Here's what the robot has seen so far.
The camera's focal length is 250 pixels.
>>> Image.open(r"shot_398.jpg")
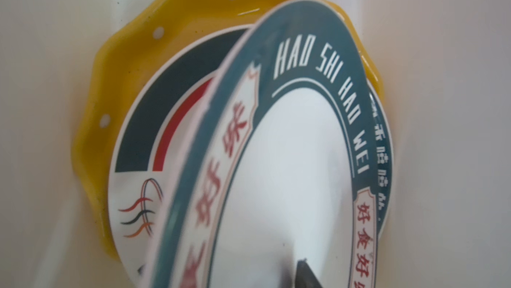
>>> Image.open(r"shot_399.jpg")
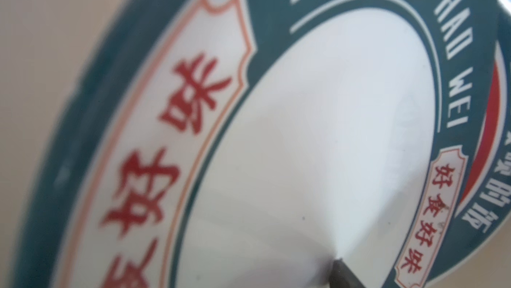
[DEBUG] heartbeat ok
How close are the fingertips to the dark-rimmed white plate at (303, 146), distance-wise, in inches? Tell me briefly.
Something like 2.1 inches.

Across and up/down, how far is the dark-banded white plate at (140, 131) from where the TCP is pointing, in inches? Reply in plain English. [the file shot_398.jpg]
Needs 2.3 inches left and 1.3 inches up to point at the dark-banded white plate at (140, 131).

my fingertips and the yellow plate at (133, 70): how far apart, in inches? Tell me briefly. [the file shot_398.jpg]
Roughly 4.4 inches.

